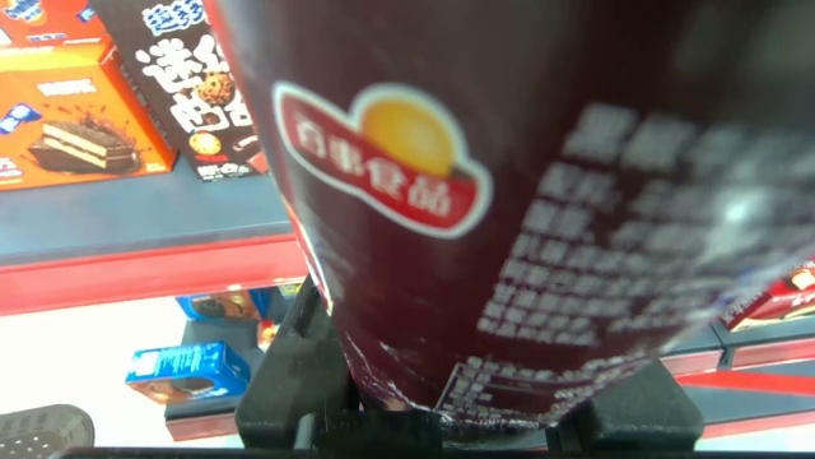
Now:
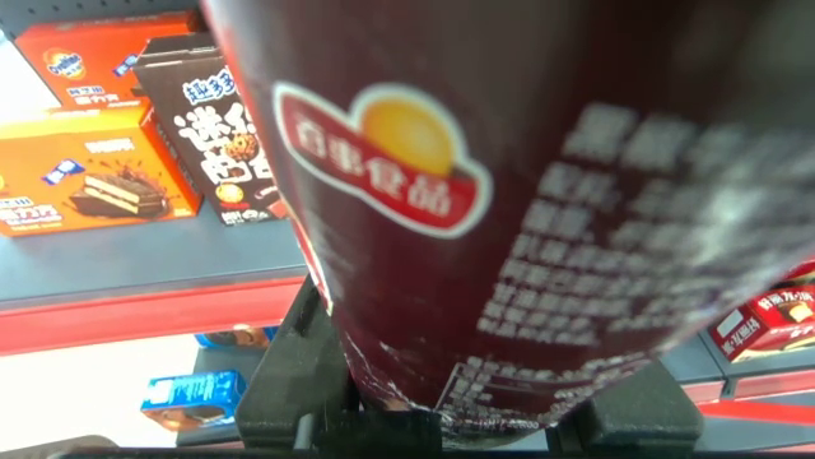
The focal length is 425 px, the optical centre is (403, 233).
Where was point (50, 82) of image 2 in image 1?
[3, 22]
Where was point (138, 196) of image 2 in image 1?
[104, 149]
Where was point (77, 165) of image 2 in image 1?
[32, 110]
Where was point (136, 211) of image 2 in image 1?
[104, 165]
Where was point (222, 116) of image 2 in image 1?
[191, 51]
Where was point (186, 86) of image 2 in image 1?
[147, 12]
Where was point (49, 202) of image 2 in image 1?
[5, 154]
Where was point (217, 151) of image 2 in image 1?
[188, 93]
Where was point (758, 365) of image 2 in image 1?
[757, 334]
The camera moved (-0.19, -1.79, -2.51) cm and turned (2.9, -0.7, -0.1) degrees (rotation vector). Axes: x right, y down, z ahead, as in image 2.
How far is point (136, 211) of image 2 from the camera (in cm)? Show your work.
Same point in image 1: (104, 165)
Lens distortion: small
With the camera's turn undone = (104, 165) rotated by (-2.9, 0.7, 0.1) degrees = (114, 187)
Shift in y = 187 - 211 = -24 px
Pixels from centre = 187 - 233 = -46 px
Depth = (focal length * move down - pixels from centre * move ahead) / shift = (425 * (-1.79) - (-46) * (-2.51)) / (-24) = (-760.75 - 115.46) / (-24) = -876.21 / (-24) = 36.5 cm
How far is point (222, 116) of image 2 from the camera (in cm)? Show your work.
Same point in image 1: (191, 51)
Lens distortion: small
With the camera's turn undone = (191, 51) rotated by (-2.9, 0.7, 0.1) degrees = (202, 77)
Shift in y = 77 - 116 = -39 px
Pixels from centre = 77 - 233 = -156 px
Depth = (focal length * move down - pixels from centre * move ahead) / shift = (425 * (-1.79) - (-156) * (-2.51)) / (-39) = (-760.75 - 391.56) / (-39) = -1152.31 / (-39) = 29.5 cm
